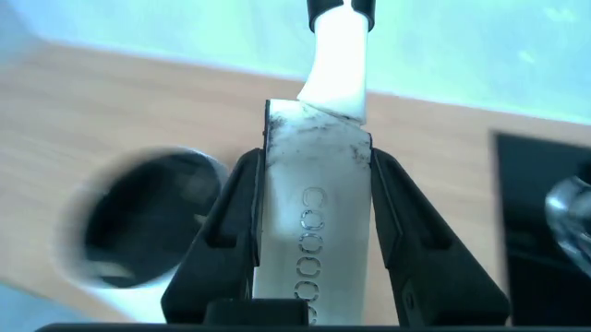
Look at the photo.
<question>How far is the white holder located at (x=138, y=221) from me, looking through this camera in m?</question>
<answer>0.297 m</answer>
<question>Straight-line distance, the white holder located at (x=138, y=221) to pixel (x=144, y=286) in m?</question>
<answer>0.074 m</answer>
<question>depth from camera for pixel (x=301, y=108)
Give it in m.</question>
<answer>0.143 m</answer>
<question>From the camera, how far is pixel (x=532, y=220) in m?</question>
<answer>0.454 m</answer>
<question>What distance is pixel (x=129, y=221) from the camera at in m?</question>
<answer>0.297 m</answer>
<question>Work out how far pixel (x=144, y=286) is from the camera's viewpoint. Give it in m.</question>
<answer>0.246 m</answer>
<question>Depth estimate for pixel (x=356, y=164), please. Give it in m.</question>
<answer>0.134 m</answer>
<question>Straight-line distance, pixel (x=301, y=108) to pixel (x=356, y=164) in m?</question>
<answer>0.037 m</answer>
